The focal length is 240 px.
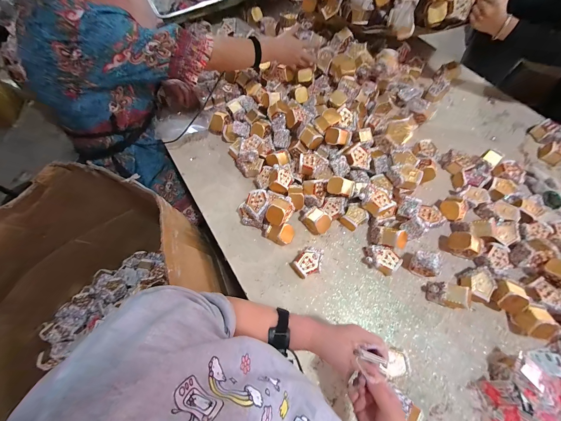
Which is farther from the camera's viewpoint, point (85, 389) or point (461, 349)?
point (461, 349)

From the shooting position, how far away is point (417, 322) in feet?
1.895

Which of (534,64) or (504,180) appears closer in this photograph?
(504,180)

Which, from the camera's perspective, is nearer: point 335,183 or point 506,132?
point 335,183

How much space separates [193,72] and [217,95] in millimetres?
202

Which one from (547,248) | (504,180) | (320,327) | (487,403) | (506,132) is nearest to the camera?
(320,327)

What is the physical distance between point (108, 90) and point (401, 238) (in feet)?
2.811

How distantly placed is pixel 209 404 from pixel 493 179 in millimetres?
884

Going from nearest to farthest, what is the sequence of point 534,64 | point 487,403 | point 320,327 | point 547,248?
1. point 320,327
2. point 487,403
3. point 547,248
4. point 534,64

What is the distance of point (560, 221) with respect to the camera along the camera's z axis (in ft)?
2.051

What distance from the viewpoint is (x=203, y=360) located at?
0.693ft

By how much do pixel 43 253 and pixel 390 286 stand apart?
43.94 inches

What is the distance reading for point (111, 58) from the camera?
0.562 metres

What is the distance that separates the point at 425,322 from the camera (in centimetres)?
57.8

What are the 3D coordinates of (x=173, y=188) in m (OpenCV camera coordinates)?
(-0.404, -0.083, 0.891)

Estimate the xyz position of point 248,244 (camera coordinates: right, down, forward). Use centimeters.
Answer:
(-8.9, 9.6, 66.6)

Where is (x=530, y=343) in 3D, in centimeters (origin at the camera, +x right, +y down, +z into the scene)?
(58.0, 30.9, 54.7)

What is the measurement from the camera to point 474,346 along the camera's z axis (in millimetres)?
552

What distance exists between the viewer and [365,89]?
2.669 ft

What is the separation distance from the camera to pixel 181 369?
7.46 inches

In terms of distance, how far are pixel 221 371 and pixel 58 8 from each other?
30.51 inches

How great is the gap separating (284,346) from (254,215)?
1.025 feet

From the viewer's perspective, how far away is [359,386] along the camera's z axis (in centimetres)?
38.1
